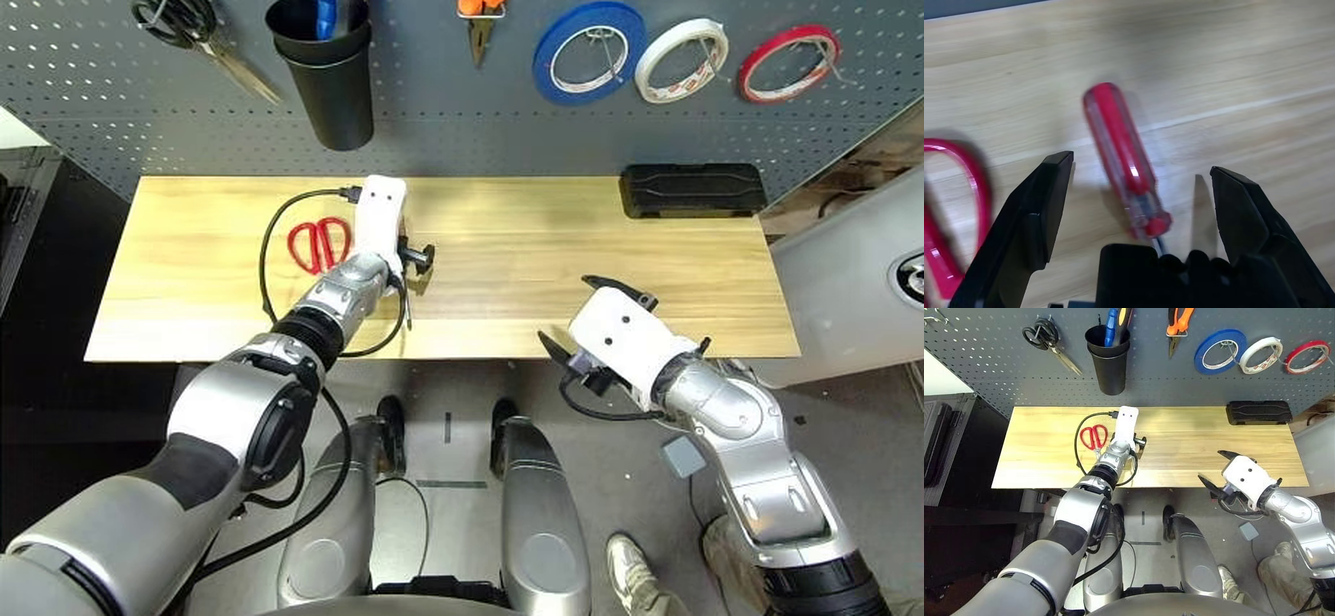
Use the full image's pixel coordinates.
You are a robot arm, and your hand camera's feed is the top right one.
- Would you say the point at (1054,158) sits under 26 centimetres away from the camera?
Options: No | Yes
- Yes
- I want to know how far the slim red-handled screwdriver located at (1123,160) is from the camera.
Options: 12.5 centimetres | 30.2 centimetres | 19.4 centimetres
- 12.5 centimetres
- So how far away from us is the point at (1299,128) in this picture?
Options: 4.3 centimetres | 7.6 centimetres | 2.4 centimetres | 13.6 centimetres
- 13.6 centimetres
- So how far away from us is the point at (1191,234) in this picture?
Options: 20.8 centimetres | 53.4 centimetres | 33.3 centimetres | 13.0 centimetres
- 13.0 centimetres
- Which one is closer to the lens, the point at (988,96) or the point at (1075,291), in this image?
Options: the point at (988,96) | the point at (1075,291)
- the point at (1075,291)
